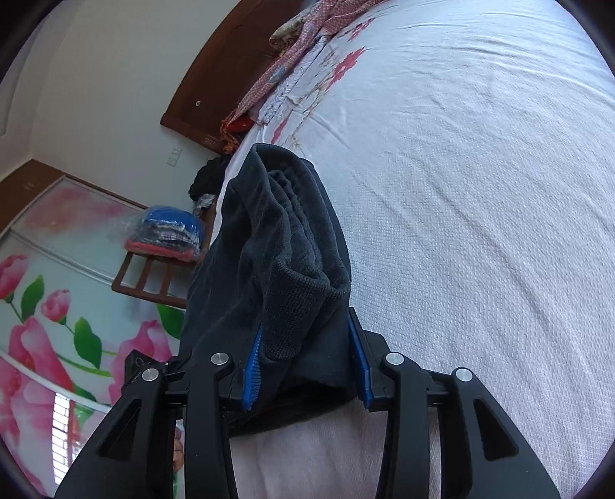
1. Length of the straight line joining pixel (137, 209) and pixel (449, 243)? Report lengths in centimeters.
231.7 cm
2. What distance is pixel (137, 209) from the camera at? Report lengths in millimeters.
1723 mm
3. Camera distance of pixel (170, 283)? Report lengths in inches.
46.5 in
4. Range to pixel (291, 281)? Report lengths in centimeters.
9.1 cm
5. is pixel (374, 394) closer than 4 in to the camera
yes
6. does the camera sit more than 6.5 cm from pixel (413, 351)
yes
